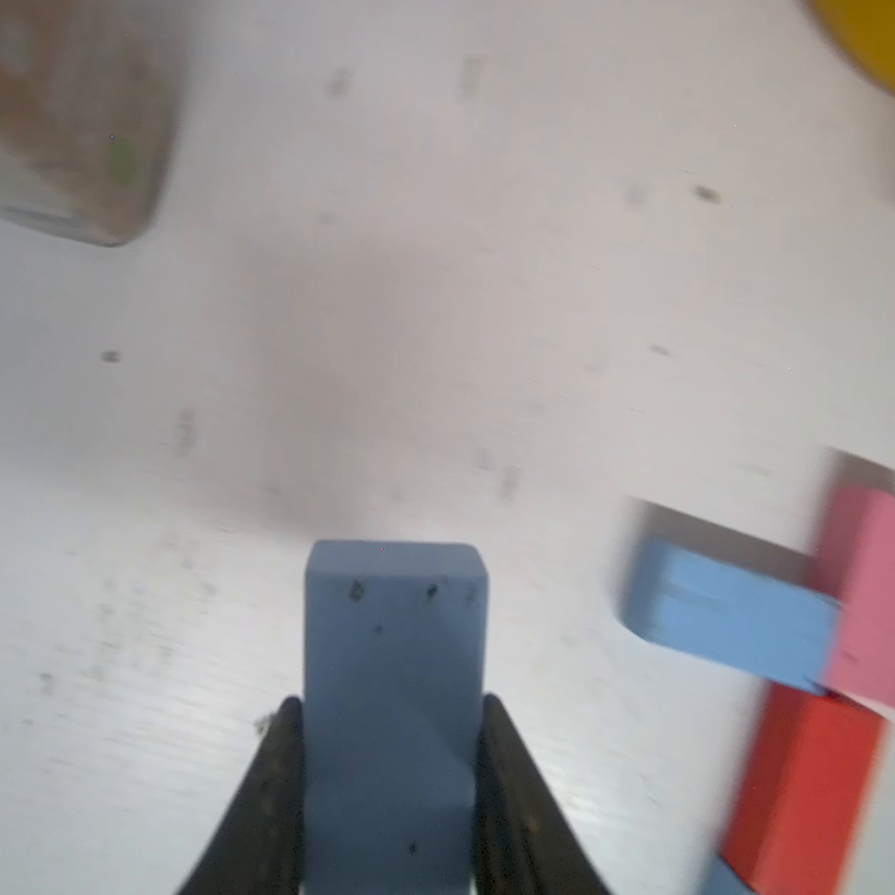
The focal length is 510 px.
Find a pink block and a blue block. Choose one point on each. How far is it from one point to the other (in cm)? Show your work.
Pink block: at (878, 545), depth: about 15.8 cm
Blue block: at (393, 599), depth: about 7.8 cm
Offset in the image plane: about 15.2 cm
Depth offset = 15.8 - 7.8 = 8.0 cm
Straight-line distance = sqrt(offset in the image plane^2 + depth offset^2) = sqrt(15.2^2 + 8.0^2) = 17.2 cm
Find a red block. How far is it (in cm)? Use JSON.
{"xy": [818, 741], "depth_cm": 15.6}
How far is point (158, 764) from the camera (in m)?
0.151
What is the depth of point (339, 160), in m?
0.153
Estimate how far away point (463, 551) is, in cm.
8.9
